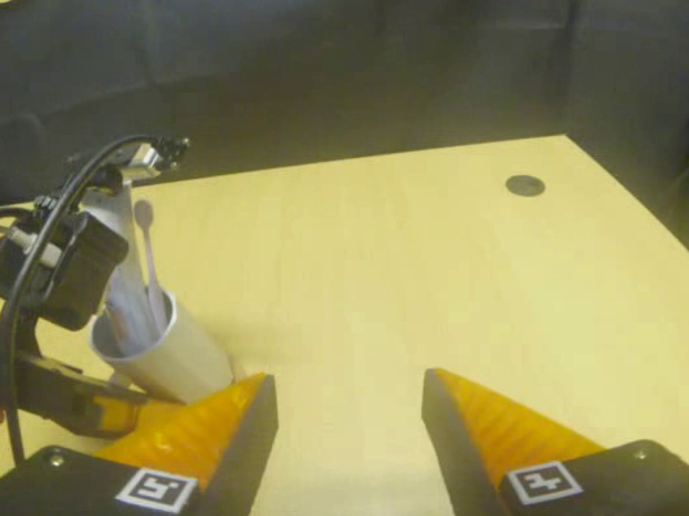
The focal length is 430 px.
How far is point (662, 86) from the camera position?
48.5 centimetres

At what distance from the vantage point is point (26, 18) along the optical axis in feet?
1.595

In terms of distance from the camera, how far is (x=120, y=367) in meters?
0.262

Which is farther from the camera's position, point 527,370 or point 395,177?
point 395,177

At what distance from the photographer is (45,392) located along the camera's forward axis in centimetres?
18.5

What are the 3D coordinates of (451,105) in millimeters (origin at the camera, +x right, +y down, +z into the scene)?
(165, -260, 584)

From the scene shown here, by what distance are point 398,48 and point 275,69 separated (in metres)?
0.185

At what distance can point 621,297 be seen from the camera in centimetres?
34.3

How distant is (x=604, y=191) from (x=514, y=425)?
1.640 ft

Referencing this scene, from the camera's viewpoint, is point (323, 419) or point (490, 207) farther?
point (490, 207)

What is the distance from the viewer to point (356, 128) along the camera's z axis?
2.032 feet

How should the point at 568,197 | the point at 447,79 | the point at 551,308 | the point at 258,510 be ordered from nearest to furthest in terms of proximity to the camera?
the point at 258,510
the point at 551,308
the point at 568,197
the point at 447,79

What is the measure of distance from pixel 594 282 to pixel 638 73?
1.392 feet

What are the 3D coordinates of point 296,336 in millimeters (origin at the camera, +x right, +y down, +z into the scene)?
(-43, 81, 371)

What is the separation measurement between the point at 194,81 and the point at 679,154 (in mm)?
860

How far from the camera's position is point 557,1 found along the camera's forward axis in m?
0.442

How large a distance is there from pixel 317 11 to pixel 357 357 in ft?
1.632

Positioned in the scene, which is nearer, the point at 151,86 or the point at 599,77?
the point at 599,77

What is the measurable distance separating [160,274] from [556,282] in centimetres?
43.3

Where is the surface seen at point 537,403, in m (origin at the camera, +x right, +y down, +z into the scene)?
(0.145, 0.131, 0.282)

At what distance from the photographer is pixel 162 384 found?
27.9cm

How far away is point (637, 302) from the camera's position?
0.333 meters

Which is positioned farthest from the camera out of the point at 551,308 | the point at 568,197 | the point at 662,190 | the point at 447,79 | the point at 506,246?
the point at 662,190
